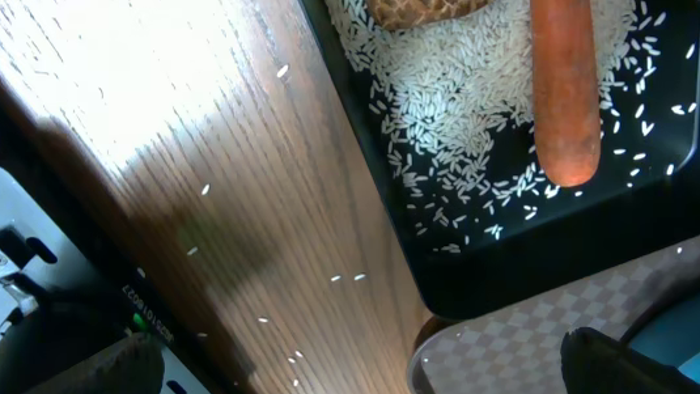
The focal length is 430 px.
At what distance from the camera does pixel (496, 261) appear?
24.6 centimeters

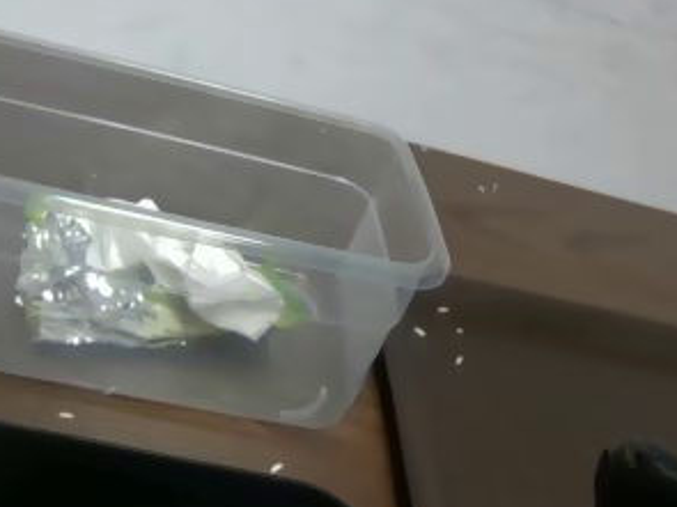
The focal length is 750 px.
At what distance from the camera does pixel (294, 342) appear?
30.5 centimeters

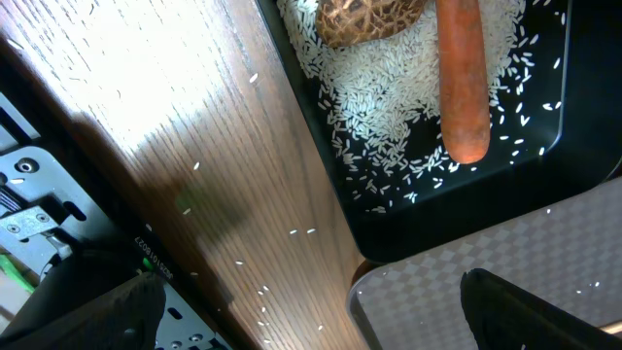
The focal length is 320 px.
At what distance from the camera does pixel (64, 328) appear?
6.1 centimeters

